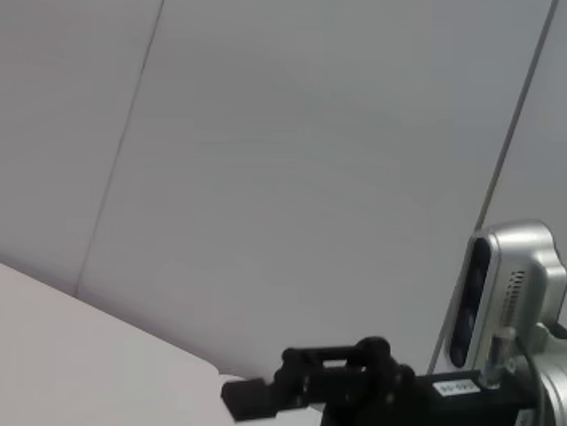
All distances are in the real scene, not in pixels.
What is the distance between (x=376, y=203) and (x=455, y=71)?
0.456ft

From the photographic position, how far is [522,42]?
845mm

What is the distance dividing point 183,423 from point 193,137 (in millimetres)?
305

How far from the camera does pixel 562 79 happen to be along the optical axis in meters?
0.835

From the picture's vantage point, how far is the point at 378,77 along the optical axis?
0.892 metres

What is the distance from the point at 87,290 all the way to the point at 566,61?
20.63 inches

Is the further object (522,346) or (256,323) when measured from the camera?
(256,323)

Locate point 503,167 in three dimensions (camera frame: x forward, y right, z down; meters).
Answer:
(0.856, 0.193, -0.040)

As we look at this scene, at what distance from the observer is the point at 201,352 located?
3.180 ft

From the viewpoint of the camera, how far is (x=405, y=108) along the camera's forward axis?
0.885 meters

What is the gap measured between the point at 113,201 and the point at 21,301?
13.5 centimetres

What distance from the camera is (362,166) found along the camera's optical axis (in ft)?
2.958

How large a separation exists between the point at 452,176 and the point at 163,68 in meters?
0.310

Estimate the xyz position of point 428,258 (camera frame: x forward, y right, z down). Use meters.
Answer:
(0.883, 0.130, 0.040)

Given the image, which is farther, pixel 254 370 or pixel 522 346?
pixel 254 370

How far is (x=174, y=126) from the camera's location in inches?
38.23

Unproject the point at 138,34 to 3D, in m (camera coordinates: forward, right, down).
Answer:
(0.980, -0.146, -0.180)

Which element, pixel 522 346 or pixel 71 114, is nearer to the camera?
pixel 522 346

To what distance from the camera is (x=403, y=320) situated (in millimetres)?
894

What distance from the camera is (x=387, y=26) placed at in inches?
34.92

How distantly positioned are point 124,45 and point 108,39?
0.020 metres
